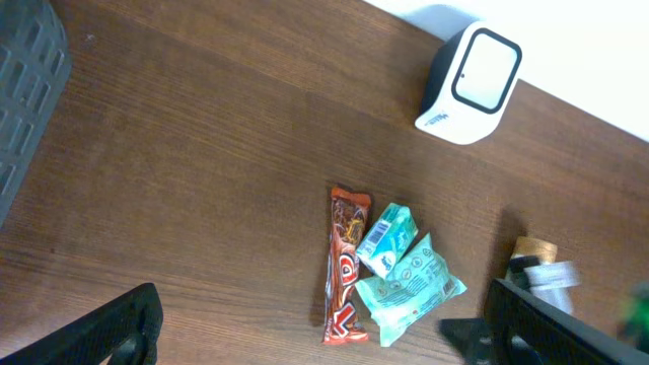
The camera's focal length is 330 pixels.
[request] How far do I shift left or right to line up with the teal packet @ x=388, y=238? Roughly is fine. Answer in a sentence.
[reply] Compared with the fingertips, the teal packet @ x=388, y=238 sits off to the side by 0.07 m to the right.
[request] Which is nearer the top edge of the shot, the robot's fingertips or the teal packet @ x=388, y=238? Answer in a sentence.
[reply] The teal packet @ x=388, y=238 is nearer the top of the shot than the robot's fingertips.
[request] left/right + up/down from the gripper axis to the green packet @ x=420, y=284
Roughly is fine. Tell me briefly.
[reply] Move 0.11 m to the right and 0.20 m down.
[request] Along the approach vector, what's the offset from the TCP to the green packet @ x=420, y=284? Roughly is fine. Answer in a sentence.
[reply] The along-axis distance from the fingertips to the green packet @ x=420, y=284 works out to 0.22 m.
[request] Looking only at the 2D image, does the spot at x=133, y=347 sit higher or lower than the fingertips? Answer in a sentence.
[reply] In the 2D image, the spot at x=133, y=347 appears lower than the fingertips.
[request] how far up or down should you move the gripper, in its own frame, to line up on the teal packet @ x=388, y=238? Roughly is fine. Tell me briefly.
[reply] It's 0.15 m down in the gripper's frame.
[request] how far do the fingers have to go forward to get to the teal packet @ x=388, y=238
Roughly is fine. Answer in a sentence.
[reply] For the fingertips to be even with the teal packet @ x=388, y=238, the arm must advance 0.24 m.
